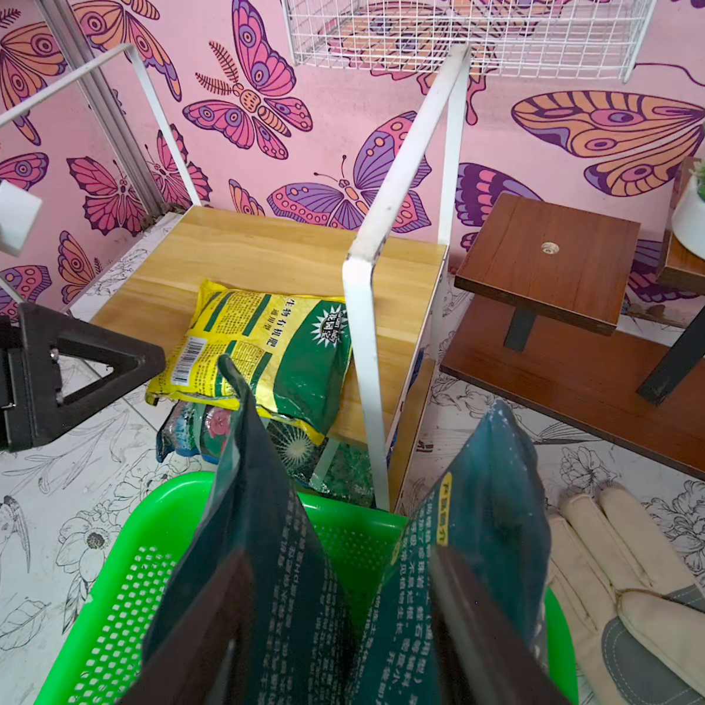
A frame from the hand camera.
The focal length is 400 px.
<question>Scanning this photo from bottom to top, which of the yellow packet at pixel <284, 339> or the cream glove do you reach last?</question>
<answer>The yellow packet</answer>
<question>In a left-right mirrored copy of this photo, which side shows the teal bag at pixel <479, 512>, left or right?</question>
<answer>Left</answer>
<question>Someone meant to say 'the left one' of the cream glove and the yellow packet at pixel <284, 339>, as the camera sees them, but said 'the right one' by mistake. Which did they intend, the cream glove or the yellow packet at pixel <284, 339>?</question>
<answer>The yellow packet</answer>
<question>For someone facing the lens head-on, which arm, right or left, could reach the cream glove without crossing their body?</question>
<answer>Left</answer>
